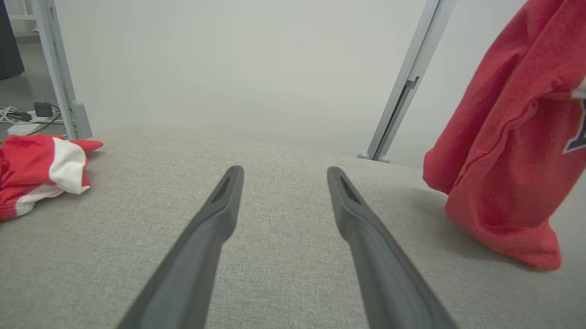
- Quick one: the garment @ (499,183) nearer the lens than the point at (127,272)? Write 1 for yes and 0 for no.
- 0
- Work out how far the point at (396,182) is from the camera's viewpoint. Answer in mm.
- 370 mm
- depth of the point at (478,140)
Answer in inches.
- 8.1 in
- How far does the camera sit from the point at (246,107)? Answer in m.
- 0.700 m
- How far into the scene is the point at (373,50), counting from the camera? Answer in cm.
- 60.0 cm
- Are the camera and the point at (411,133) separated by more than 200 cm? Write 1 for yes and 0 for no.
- 0
